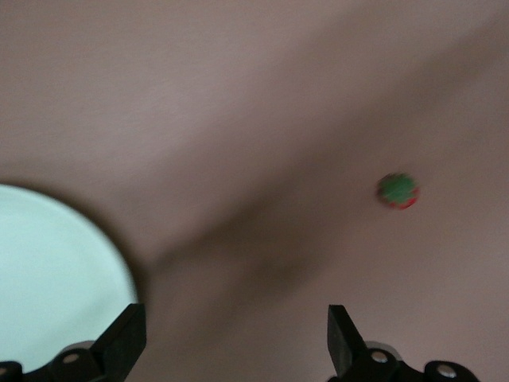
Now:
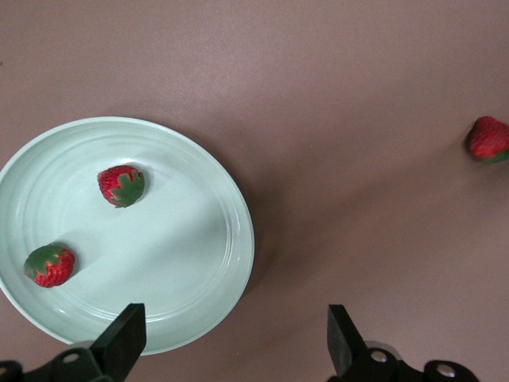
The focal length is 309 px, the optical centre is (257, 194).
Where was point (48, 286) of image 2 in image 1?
out of view
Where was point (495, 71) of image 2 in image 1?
[373, 135]
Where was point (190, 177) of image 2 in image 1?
[74, 240]
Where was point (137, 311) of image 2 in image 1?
on the gripper
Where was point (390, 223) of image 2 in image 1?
[286, 277]
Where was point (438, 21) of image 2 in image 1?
[315, 90]
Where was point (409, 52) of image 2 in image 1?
[291, 118]
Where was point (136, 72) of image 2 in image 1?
[14, 137]
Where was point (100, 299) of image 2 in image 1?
out of view
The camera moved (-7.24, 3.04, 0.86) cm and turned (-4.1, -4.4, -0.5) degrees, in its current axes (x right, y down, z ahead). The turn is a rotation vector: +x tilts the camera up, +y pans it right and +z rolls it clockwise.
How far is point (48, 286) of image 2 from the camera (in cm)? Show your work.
Match in image 1: out of view, so can't triangulate
Depth ≈ 23.7 cm
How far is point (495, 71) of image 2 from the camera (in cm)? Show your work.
Match in image 1: (373, 135)
Lens distortion: small
Corrected for the turn = (373, 135) rotated by (4.1, 4.4, 0.5) degrees = (404, 111)
Shift in x = 404 − 495 = -91 px
Pixels from centre = 404 − 257 = 147 px
Depth = (focal length × move right − pixels from centre × move ahead) ÷ shift = (309 × (-7.24) − 147 × 0.86) ÷ (-91) = (-2237.16 − 126.42) ÷ (-91) = -2363.58 ÷ (-91) = 26.0 cm
